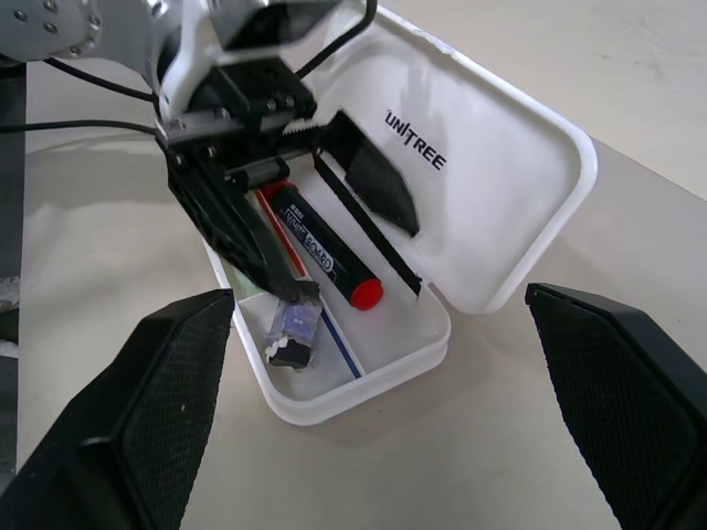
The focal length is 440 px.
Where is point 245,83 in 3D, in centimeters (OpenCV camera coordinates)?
(-4.2, -7.4, 17.5)

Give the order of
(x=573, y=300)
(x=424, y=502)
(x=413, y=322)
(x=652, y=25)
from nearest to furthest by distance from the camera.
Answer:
(x=573, y=300), (x=424, y=502), (x=413, y=322), (x=652, y=25)

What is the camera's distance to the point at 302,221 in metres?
0.230

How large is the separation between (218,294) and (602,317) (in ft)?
0.249

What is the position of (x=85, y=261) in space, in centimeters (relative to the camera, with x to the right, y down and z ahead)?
(-15.8, -0.2, 25.9)

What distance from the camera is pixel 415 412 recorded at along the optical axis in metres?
0.181

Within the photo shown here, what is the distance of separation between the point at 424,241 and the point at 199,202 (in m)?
0.103

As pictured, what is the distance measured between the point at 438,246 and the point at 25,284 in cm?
23.3

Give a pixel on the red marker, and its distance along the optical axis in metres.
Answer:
(322, 252), 0.217 metres

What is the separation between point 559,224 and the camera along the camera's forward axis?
0.146 metres

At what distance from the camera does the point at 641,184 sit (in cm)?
28.1

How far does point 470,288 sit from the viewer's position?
0.185 metres

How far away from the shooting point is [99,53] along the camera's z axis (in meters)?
0.213

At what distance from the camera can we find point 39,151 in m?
0.340

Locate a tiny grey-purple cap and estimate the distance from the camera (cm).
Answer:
(293, 332), 18.2 cm

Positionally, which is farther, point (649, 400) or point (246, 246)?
point (246, 246)

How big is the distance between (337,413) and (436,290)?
0.078 m

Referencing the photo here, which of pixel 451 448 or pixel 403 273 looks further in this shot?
pixel 403 273

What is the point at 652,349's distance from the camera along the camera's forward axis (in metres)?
0.066
